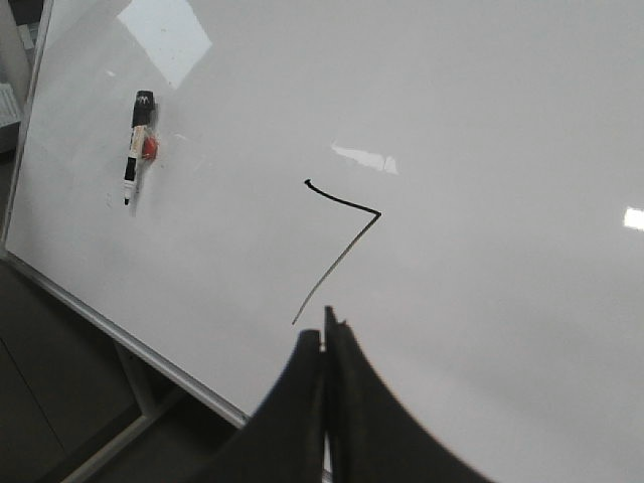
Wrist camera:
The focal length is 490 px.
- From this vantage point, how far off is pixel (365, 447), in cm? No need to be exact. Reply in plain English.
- Pixel (365, 447) lies at roughly 7 cm from the camera.
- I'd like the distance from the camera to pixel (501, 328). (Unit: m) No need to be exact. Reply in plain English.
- The camera sees pixel (501, 328) at a depth of 0.38 m.
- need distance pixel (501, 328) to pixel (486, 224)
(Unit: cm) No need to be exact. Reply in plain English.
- Measured in 3D, the distance from pixel (501, 328) to pixel (486, 224) is 8 cm.
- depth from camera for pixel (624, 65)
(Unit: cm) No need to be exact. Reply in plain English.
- Along the camera's viewing axis, pixel (624, 65) is 34 cm out.
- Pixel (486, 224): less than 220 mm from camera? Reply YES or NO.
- NO
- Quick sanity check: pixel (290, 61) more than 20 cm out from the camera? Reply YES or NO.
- YES
